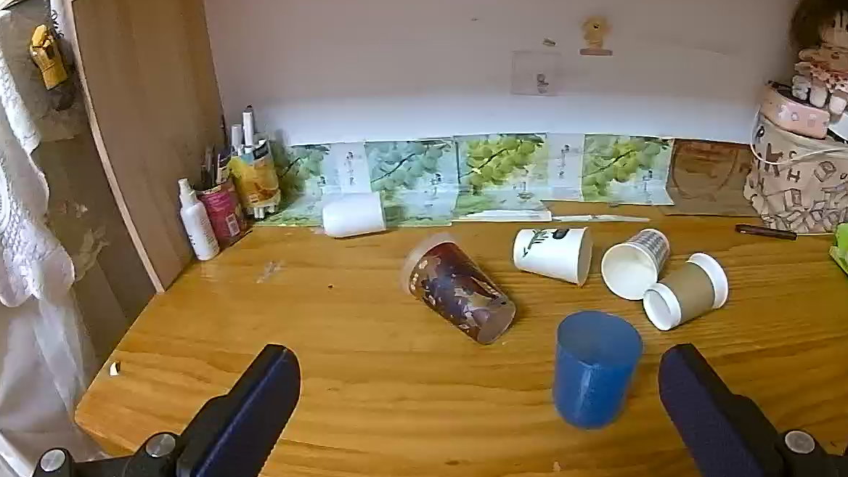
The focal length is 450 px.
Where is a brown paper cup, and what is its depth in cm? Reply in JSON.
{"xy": [686, 291], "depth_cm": 44.8}
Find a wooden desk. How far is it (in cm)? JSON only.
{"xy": [358, 391], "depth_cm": 42.1}
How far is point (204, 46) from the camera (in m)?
0.620
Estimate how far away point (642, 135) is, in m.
0.699
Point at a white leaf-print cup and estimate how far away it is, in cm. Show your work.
Location: (552, 253)
Edges: (552, 229), (552, 278)
Apparent size = 278 - 229 = 49 px
Actual size ≈ 6.0 cm
Depth = focal length * actual size / apparent size = 450 * 6.0 / 49 = 55.1 cm
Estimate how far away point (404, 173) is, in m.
0.761
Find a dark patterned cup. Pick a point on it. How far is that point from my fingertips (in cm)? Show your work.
Where the fingertips would meet: at (473, 339), depth ≈ 13.1 cm
Dark patterned cup: at (461, 291), depth ≈ 45.7 cm
Forward = object depth - fingertip depth = 45.7 - 13.1 = 32.6 cm
Right of the fingertips ≈ -1.3 cm
Down from the fingertips ≈ 3.6 cm
Straight-line distance = sqrt(forward^2 + right^2 + down^2) = sqrt(32.6^2 + (-1.3)^2 + 3.6^2) = 32.8 cm
